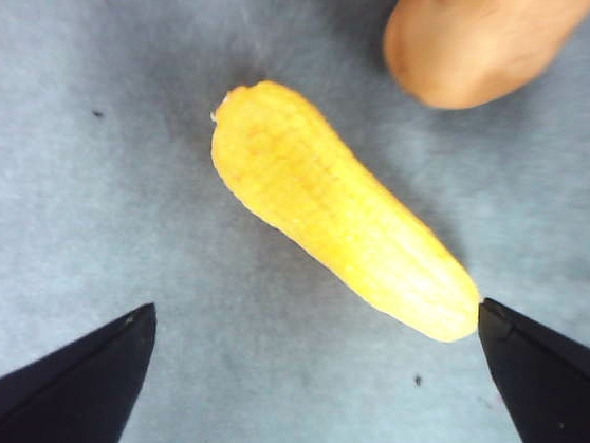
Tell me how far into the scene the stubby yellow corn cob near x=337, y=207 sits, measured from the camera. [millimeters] 169 mm
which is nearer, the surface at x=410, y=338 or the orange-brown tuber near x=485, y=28 the orange-brown tuber near x=485, y=28
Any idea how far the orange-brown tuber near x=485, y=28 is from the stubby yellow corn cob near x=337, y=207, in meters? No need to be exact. 0.08 m
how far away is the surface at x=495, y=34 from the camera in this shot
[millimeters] 151 mm
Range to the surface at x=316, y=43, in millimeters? 196 mm
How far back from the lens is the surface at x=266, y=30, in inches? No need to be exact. 8 in
